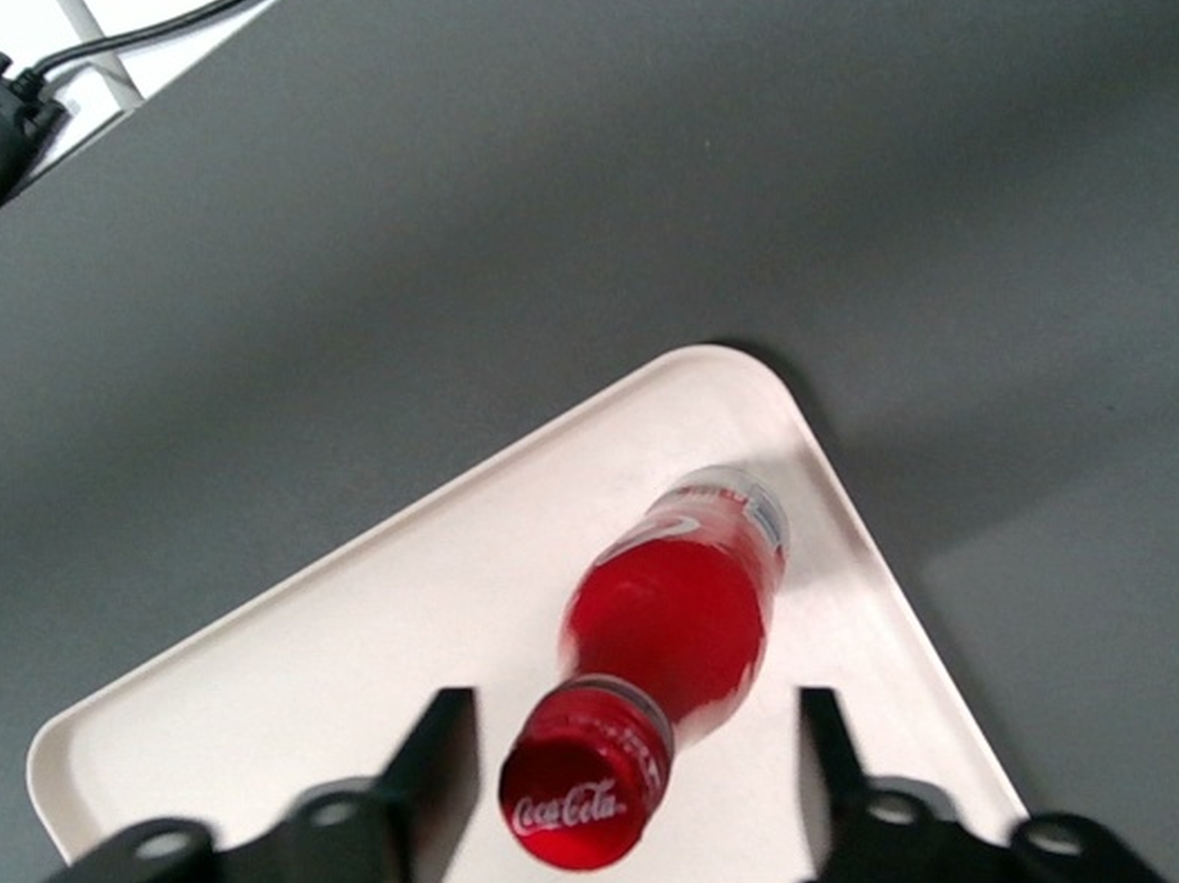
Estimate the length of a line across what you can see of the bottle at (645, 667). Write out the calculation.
Real span ≈ 4.4 cm
Opposite edges: (563, 621), (731, 715)
Span in pixels = sqrt((731 - 563)^2 + (715 - 621)^2) = 193 px
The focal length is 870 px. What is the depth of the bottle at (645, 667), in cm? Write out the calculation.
Depth = focal length * real span / span in pixels = 870 * 4.4 / 193 = 19.8 cm
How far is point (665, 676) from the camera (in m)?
0.174
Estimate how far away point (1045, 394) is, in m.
0.296
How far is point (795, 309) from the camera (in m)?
0.305
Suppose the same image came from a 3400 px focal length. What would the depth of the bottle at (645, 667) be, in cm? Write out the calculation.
Depth = focal length * real span / span in pixels = 3400 * 4.4 / 193 = 77.5 cm
